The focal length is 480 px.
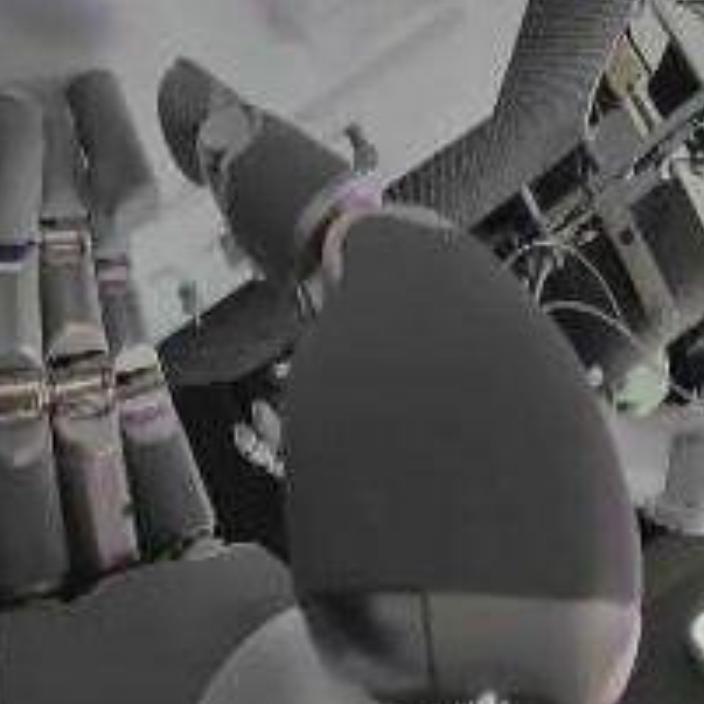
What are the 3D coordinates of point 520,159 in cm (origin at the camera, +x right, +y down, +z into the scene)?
(21.3, -18.1, 55.7)

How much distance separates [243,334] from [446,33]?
0.40 m

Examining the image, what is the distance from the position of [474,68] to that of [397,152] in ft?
0.22

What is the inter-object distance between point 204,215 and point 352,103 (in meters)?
0.09

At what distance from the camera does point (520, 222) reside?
4.542 feet

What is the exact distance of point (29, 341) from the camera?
0.254 feet

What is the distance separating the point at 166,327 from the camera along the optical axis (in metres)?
0.36

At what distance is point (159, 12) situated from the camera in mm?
109

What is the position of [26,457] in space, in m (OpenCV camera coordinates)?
(-0.059, 0.018, 0.073)

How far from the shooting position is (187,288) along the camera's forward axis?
0.27 meters

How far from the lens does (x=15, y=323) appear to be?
0.08 m

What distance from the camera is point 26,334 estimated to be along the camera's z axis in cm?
7.7

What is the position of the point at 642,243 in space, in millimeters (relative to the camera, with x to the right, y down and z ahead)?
(791, -204, 1172)

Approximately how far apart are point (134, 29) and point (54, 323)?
0.07 metres

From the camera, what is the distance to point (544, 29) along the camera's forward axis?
0.936 ft

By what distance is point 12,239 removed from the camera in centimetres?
7.6
